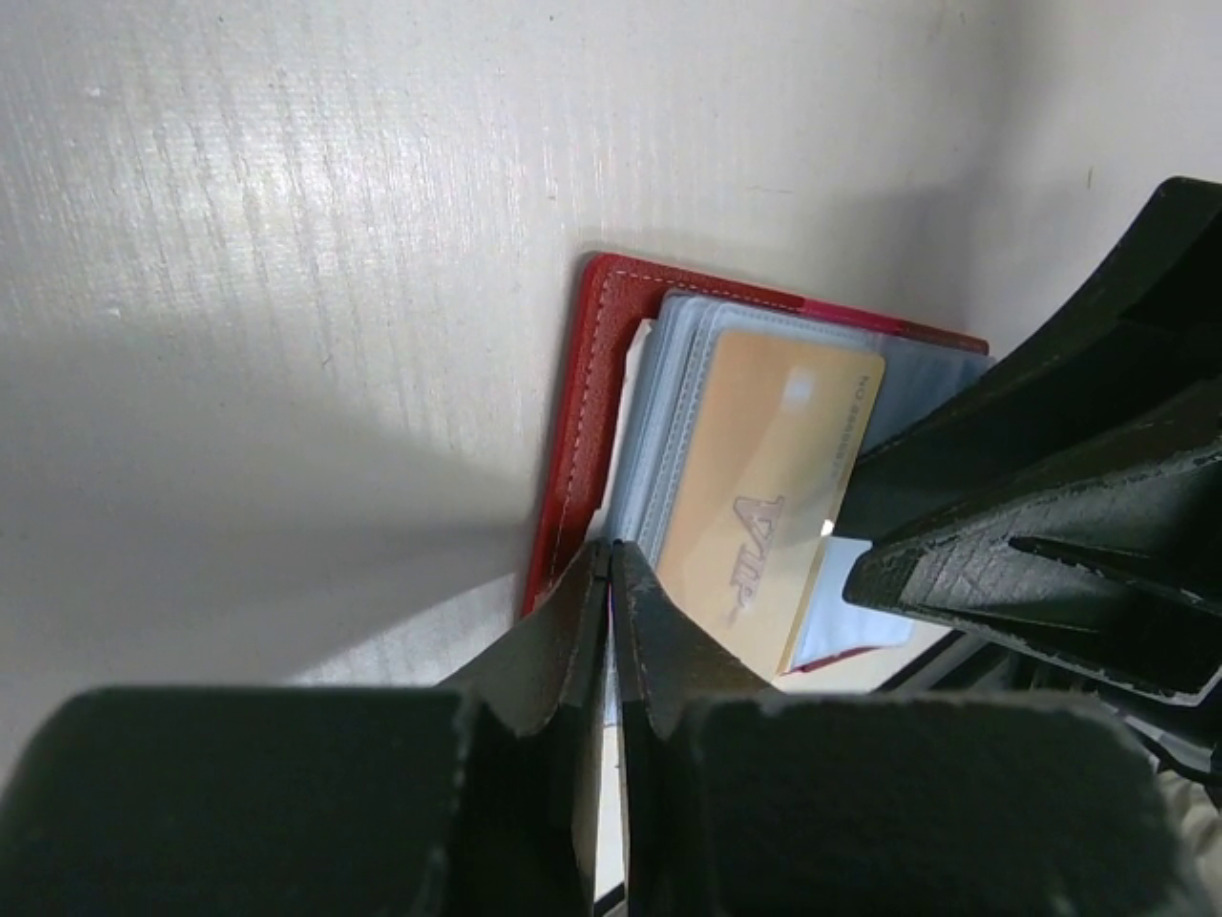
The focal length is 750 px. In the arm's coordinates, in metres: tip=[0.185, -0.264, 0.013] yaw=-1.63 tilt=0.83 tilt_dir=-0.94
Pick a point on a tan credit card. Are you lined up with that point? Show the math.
Tan credit card: pixel (787, 402)
Spot straight below the gripper: (590, 546)
Error right in the image ≈ 0.044 m
Error up in the image ≈ 0.025 m
Image right, in the arm's axes = (cos(yaw), sin(yaw)) = (cos(-1.63), sin(-1.63)) = (-0.059, -0.998)
Image up, in the arm's axes = (-sin(yaw), cos(yaw)) = (0.998, -0.059)
Move = error right * image right + error up * image up = 0.044 * (-0.059, -0.998) + 0.025 * (0.998, -0.059) = (0.022, -0.045) m
Target = tip + move = (0.185, -0.264) + (0.022, -0.045) = (0.207, -0.309) m
Length of the move = sqrt(0.022^2 + (-0.045)^2) = 0.050 m
Lined up (within 0.02 m)? 0.050 >= 0.02, so no
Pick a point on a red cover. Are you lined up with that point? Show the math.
Red cover: pixel (621, 291)
Spot straight below the gripper: (590, 546)
Error right in the image ≈ 0.006 m
Error up in the image ≈ 0.050 m
Image right, in the arm's axes = (cos(yaw), sin(yaw)) = (cos(-1.63), sin(-1.63)) = (-0.059, -0.998)
Image up, in the arm's axes = (-sin(yaw), cos(yaw)) = (0.998, -0.059)
Move = error right * image right + error up * image up = 0.006 * (-0.059, -0.998) + 0.050 * (0.998, -0.059) = (0.050, -0.009) m
Target = tip + move = (0.185, -0.264) + (0.050, -0.009) = (0.235, -0.273) m
Length of the move = sqrt(0.050^2 + (-0.009)^2) = 0.051 m
Lined up (within 0.02 m)? 0.051 >= 0.02, so no
